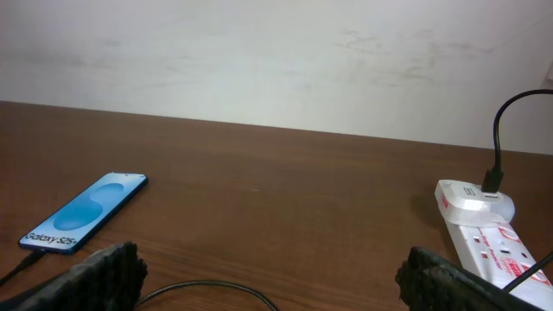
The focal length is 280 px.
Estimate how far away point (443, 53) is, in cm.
51.4
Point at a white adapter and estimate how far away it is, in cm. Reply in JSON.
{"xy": [477, 212], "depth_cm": 31.9}
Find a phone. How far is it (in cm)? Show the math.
Position in the image: (60, 236)
Edge pixels: (44, 248), (140, 174)
Apparent span = √((140 − 44)² + (248 − 174)²) = 121 px
True span ≈ 15.5 cm
Distance from the camera = focal length × true span ÷ apparent span = 280 × 15.5 ÷ 121 = 35.9 cm
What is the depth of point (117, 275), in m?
0.08
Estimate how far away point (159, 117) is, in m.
0.71
